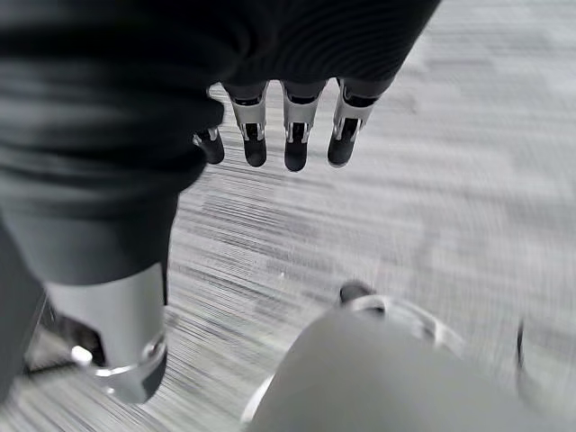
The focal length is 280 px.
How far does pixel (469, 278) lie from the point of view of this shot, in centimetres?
It's 52.2 centimetres away.
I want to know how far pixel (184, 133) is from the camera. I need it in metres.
Depth: 0.066 metres.
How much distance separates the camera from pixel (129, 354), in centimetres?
Somewhere near 7.5 centimetres.
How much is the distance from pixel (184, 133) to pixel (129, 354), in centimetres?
Around 5.9 centimetres.
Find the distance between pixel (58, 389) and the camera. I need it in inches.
It's about 31.7 inches away.
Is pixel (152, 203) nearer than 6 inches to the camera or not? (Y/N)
Y
